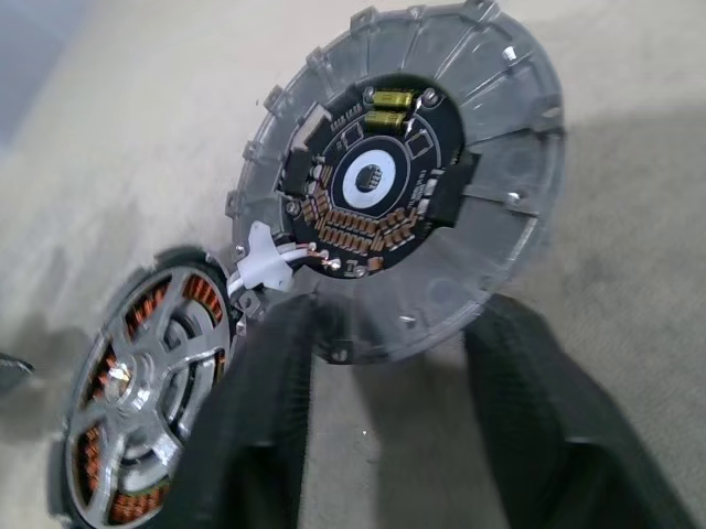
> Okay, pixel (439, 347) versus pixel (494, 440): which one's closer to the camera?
Pretty sure it's pixel (494, 440).
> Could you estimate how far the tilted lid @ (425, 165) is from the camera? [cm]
It's 10.3 centimeters away.
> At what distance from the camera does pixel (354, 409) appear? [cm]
It's roughly 11.8 centimeters from the lens.
